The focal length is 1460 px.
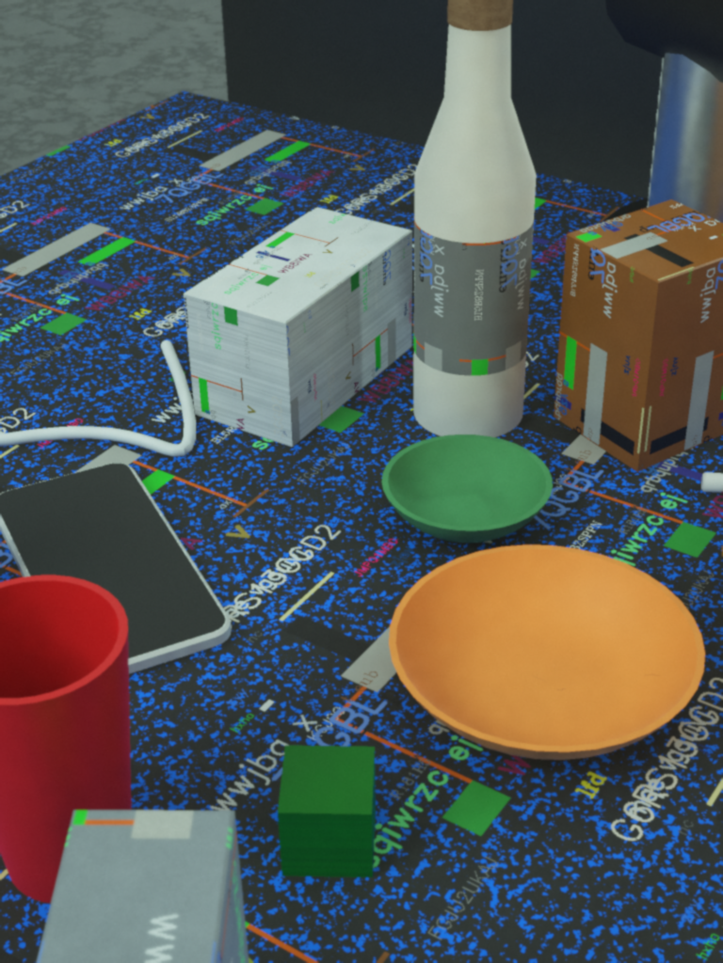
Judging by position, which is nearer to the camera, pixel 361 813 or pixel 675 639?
pixel 361 813

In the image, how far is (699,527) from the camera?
2.330 feet

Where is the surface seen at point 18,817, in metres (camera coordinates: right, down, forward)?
(-0.117, 0.115, 0.497)

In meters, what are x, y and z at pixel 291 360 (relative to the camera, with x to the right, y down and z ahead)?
(-0.036, -0.062, 0.746)

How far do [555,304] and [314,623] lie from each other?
1.098 feet

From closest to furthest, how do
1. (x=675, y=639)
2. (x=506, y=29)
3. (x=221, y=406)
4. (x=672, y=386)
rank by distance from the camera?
(x=675, y=639)
(x=506, y=29)
(x=672, y=386)
(x=221, y=406)

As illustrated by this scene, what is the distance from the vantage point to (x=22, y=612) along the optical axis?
1.692ft

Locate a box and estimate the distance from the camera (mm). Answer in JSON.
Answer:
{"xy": [299, 323], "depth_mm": 743}

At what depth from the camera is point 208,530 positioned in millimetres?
714

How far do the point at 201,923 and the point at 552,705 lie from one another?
1.057 ft

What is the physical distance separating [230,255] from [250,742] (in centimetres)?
45.5

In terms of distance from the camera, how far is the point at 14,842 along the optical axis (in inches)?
20.03

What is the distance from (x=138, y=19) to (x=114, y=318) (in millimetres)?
3617

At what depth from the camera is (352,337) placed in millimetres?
795

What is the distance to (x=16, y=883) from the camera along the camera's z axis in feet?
1.743

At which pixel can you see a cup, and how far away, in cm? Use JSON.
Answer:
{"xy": [62, 726], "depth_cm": 47.1}

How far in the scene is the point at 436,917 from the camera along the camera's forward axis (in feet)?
1.707

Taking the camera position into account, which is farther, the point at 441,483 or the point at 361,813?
the point at 441,483

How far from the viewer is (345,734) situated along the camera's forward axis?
597mm
